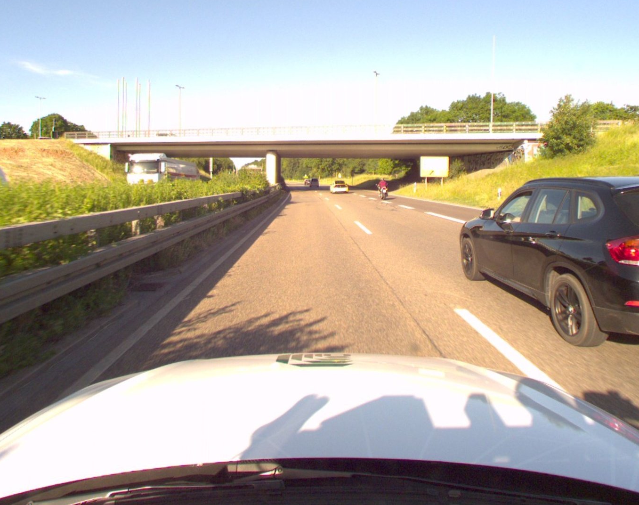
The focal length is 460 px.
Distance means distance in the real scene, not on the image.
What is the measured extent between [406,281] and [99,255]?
416cm

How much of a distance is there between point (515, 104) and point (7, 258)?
80.2 metres

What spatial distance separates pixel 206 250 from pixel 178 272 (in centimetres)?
192

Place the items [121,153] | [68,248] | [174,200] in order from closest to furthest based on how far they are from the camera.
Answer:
1. [68,248]
2. [174,200]
3. [121,153]

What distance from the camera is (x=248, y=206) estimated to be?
1814 centimetres

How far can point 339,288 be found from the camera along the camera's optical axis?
21.5 ft

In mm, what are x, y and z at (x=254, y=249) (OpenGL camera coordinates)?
(-1449, 76, -10252)

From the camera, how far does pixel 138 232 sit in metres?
7.54

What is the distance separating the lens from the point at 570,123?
1471 inches

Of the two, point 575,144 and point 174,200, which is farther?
point 575,144

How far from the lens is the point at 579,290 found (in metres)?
4.28

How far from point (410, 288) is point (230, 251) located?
4.84 meters

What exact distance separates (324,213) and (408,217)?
447cm

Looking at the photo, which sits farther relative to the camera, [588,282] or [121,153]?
[121,153]

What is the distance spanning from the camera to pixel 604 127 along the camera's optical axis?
40690 mm

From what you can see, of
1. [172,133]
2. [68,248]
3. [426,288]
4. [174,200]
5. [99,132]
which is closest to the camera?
[68,248]

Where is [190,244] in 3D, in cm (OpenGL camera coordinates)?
(-251, 16, -891)

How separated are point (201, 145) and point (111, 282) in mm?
57335

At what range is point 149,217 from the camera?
8130 millimetres

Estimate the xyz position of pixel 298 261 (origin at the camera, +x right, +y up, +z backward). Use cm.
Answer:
(-40, -14, -874)

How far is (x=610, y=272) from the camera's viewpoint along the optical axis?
12.1ft

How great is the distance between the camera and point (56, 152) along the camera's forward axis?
58.0 metres

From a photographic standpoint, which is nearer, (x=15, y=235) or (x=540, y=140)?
(x=15, y=235)
